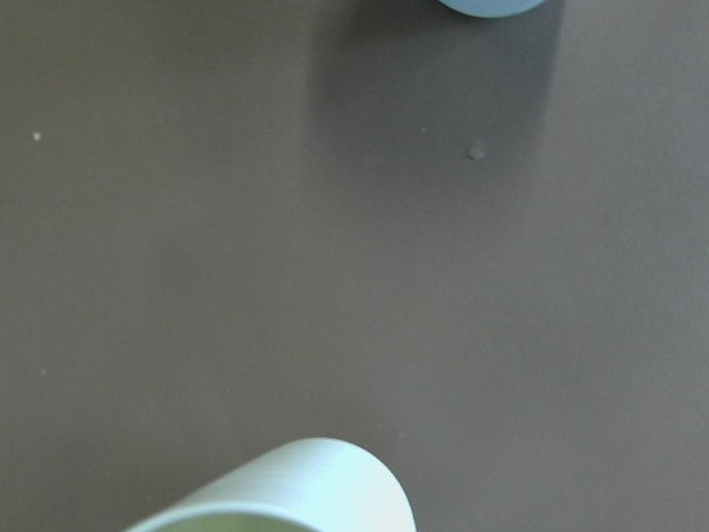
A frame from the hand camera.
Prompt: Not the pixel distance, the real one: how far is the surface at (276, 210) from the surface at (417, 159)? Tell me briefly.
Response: The surface at (276, 210) and the surface at (417, 159) sit about 5.1 cm from each other.

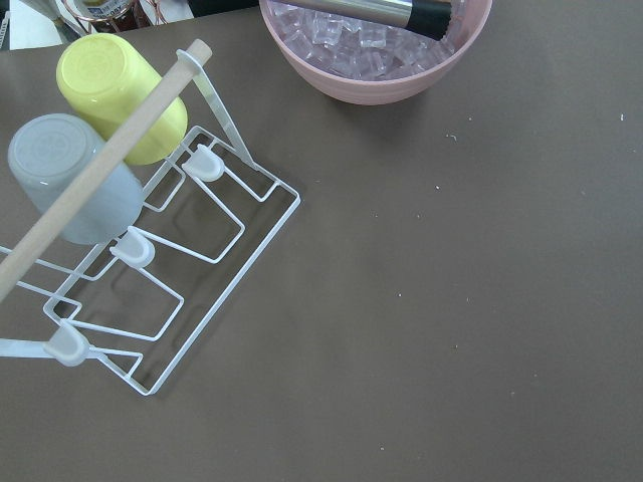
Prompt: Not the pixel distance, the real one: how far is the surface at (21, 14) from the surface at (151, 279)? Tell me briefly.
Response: The surface at (21, 14) and the surface at (151, 279) sit about 34.6 cm from each other.

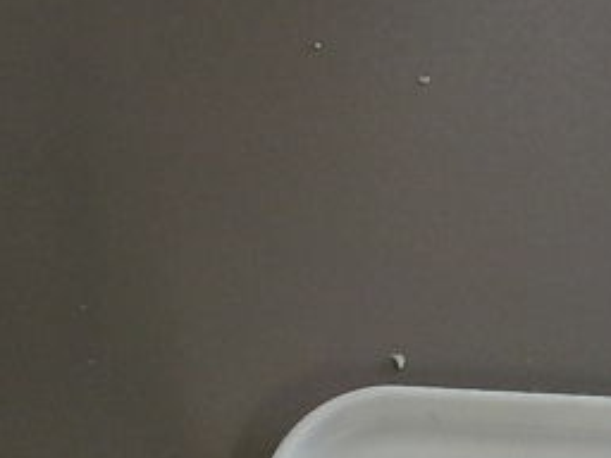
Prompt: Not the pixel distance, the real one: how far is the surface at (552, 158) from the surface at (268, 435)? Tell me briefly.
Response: The surface at (552, 158) and the surface at (268, 435) sit about 11.3 cm from each other.

